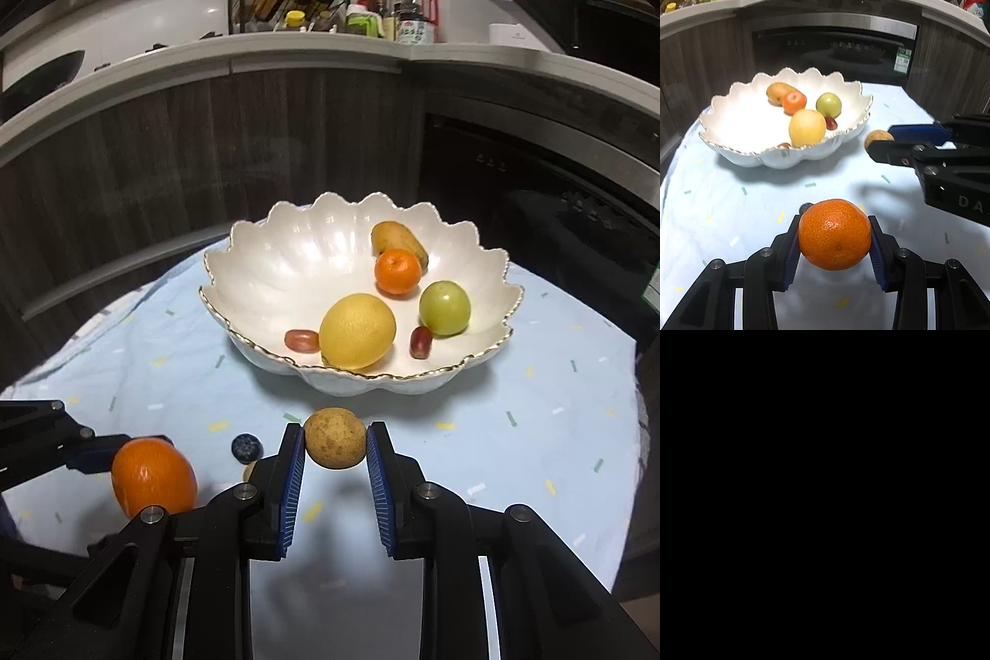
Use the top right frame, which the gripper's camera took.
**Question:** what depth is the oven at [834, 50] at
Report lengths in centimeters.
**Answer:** 48.8 centimeters

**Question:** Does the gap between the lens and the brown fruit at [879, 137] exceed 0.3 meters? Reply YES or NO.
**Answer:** NO

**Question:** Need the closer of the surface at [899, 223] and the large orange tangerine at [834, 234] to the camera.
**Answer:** the large orange tangerine at [834, 234]

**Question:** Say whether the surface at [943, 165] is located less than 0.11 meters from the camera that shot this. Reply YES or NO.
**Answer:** YES

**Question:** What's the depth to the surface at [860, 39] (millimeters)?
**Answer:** 433 millimeters

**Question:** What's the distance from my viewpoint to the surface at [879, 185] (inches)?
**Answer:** 8.7 inches

